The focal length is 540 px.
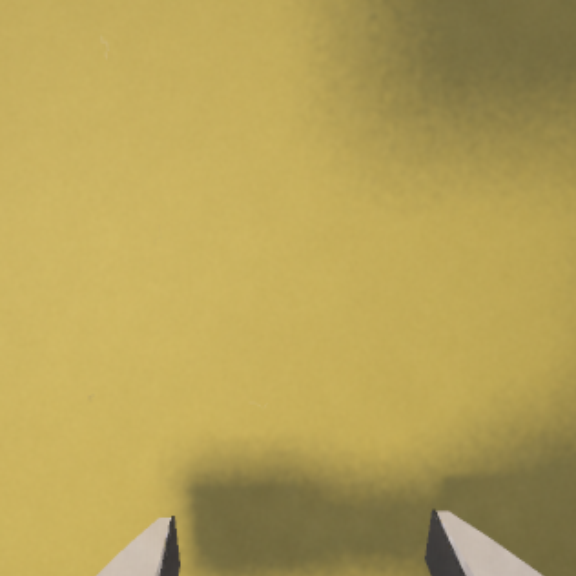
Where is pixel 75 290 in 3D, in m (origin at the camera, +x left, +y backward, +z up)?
(0.048, -0.121, -0.001)

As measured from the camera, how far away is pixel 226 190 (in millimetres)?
118

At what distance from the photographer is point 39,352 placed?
12.4 cm

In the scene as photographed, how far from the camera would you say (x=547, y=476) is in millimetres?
144

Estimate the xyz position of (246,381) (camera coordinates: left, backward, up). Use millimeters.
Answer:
(10, -130, -23)

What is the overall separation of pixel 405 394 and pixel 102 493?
84 mm

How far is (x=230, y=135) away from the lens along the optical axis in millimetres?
116

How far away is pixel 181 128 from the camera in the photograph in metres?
0.114

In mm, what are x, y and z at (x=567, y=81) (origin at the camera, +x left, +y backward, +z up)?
(-55, -119, 40)

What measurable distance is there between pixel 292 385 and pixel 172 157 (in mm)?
59

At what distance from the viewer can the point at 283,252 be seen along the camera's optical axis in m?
0.123

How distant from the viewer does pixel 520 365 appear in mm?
135

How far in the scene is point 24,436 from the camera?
12.9cm

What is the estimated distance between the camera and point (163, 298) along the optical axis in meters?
0.123
